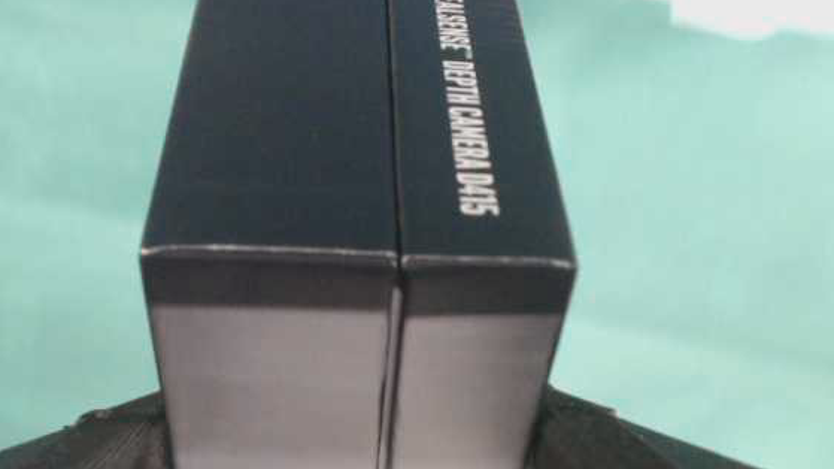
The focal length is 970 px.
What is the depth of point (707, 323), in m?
0.450
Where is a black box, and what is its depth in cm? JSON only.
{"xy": [269, 253], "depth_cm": 9.9}
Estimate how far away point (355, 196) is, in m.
0.105
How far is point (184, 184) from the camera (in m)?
0.106
